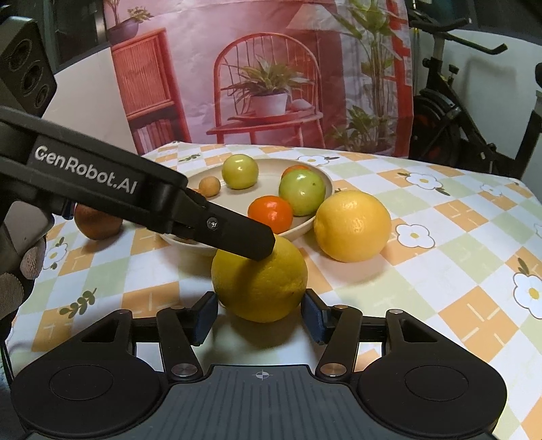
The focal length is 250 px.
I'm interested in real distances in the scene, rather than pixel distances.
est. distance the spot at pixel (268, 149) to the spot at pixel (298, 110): 55 cm
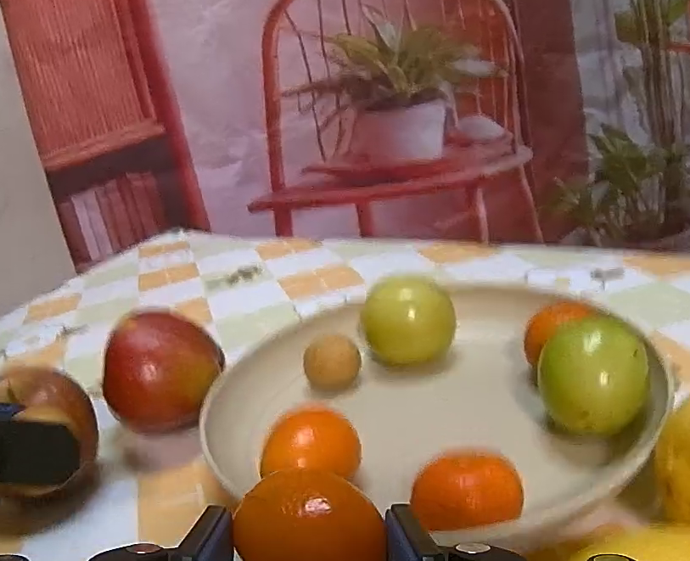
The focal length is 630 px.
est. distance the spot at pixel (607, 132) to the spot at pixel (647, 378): 93 cm
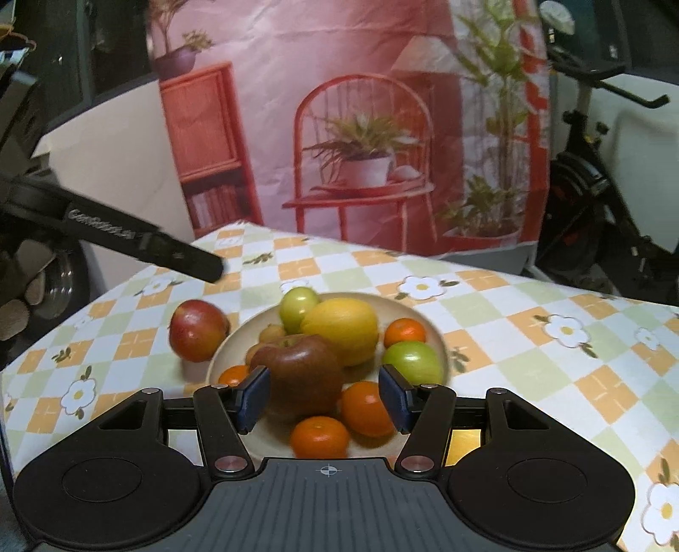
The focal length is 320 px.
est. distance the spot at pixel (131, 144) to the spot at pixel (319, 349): 121 cm
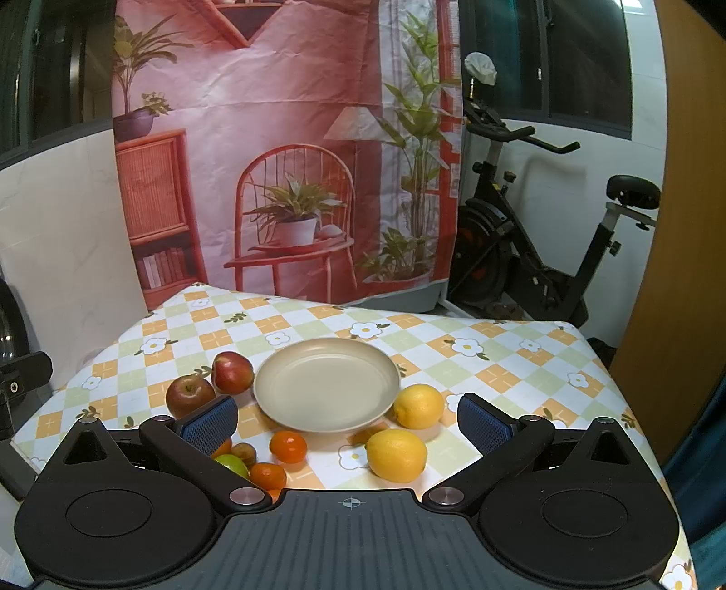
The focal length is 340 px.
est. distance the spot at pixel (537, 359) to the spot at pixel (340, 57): 104 cm
